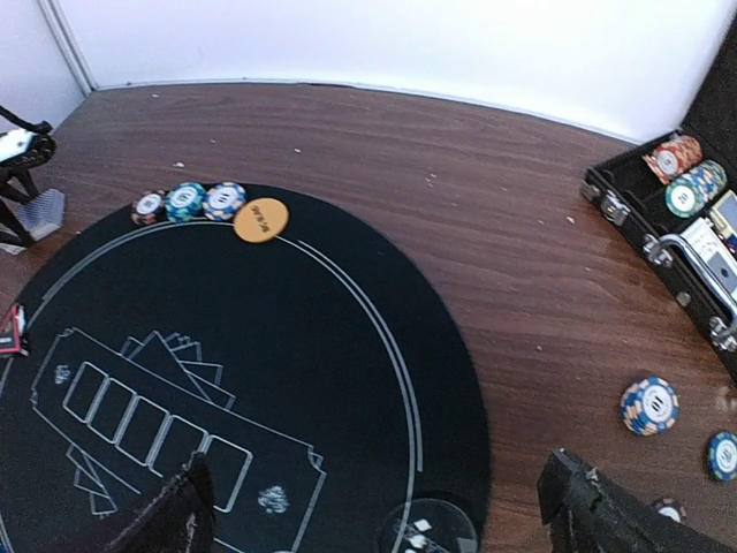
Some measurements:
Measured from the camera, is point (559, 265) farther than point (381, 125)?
no
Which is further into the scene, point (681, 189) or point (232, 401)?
That would be point (681, 189).
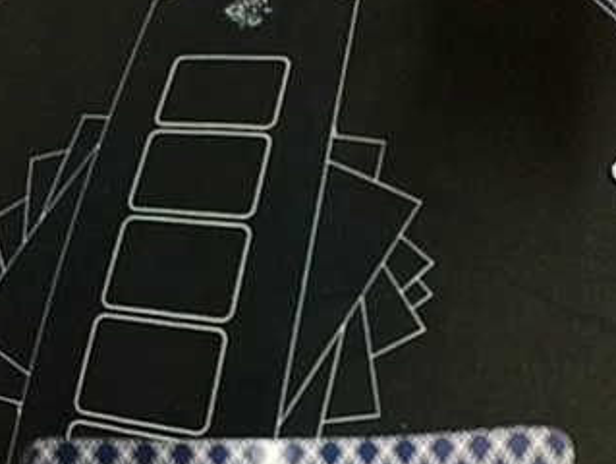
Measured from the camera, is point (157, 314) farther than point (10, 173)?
no
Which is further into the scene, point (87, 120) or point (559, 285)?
That would be point (87, 120).
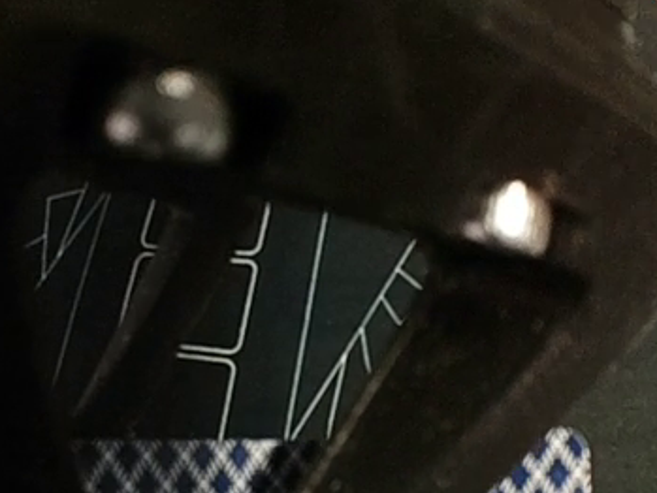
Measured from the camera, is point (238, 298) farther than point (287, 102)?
yes
